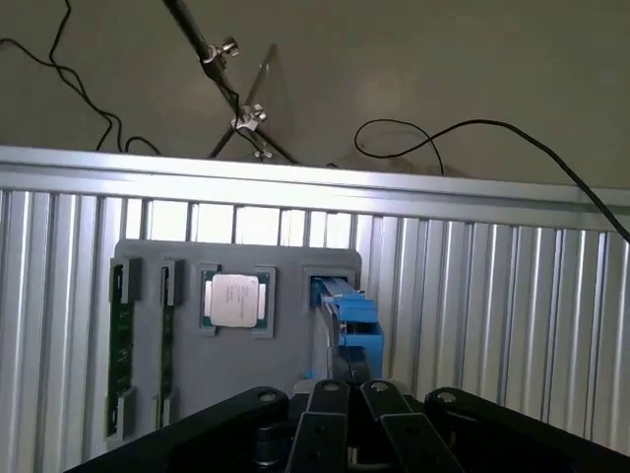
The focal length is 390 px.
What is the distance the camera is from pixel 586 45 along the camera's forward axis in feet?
3.87

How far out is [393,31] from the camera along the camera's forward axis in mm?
1172

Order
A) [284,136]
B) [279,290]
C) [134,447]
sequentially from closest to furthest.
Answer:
[134,447] → [279,290] → [284,136]

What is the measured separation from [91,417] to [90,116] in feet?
3.59

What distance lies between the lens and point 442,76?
1170 millimetres

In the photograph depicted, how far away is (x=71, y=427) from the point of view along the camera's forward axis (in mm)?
324

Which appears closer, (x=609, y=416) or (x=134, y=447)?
(x=134, y=447)

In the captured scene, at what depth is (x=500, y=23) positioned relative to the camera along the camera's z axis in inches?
46.51

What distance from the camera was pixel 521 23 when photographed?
3.879 ft

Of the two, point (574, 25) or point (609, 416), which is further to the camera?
point (574, 25)

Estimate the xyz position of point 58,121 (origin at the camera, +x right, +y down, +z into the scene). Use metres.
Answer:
(-0.771, -0.358, 1.154)

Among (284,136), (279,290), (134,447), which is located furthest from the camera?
(284,136)

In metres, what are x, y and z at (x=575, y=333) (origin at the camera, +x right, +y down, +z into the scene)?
(0.228, 0.081, 0.335)

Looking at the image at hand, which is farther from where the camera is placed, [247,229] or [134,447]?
[247,229]

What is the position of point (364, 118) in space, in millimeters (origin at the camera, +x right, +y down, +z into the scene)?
(150, -365, 1159)

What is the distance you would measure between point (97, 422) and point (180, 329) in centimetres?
10.9

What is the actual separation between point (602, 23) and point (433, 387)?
1.41 metres

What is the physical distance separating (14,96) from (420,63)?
4.044 ft

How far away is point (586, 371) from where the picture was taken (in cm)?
33.4

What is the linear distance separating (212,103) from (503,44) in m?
0.91

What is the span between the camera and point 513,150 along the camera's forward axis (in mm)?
1167

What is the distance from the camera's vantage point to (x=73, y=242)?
0.32m

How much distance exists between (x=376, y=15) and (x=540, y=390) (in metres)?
1.17
